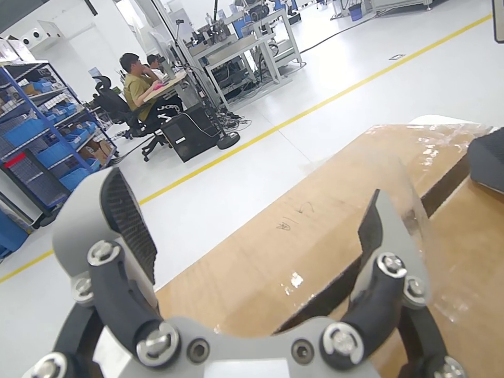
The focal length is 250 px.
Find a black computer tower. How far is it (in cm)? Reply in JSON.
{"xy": [191, 132], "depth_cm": 261.0}
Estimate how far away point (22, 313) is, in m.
1.762
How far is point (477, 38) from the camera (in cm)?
204.1
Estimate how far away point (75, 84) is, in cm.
498.7
